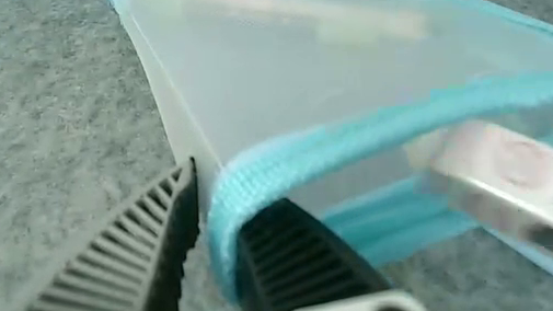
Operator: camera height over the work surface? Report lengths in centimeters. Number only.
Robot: 20.1
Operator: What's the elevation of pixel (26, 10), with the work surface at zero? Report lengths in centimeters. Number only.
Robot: 0.0
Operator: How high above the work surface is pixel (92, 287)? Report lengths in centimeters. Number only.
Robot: 11.7
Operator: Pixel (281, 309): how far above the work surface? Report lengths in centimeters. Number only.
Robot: 11.6
